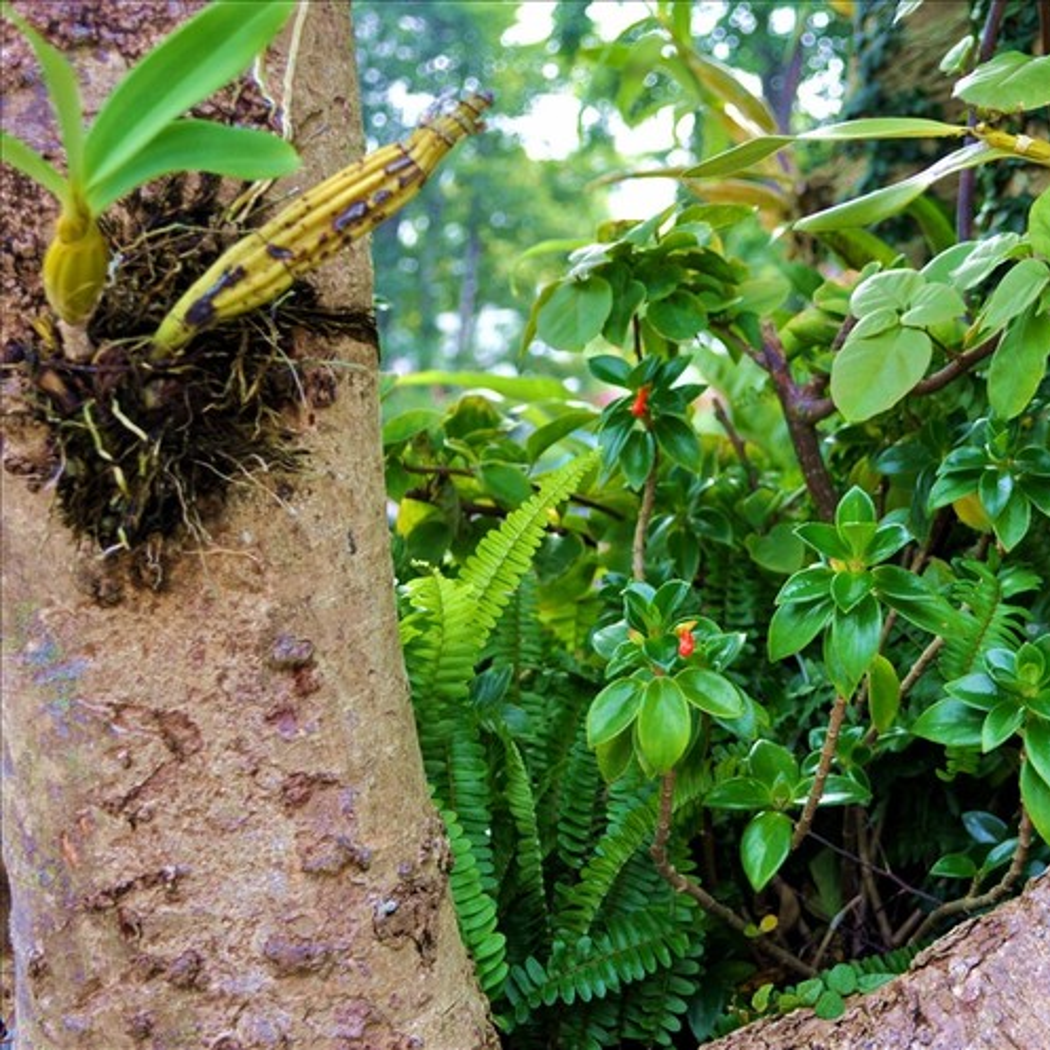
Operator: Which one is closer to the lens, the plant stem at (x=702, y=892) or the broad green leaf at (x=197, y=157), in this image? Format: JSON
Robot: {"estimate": "broad green leaf"}
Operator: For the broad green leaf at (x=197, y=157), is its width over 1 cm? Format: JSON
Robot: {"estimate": true}
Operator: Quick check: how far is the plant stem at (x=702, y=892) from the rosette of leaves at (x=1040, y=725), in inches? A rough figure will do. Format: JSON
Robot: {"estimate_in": 9}
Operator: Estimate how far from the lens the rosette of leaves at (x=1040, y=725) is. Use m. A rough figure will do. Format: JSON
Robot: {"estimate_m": 1.00}
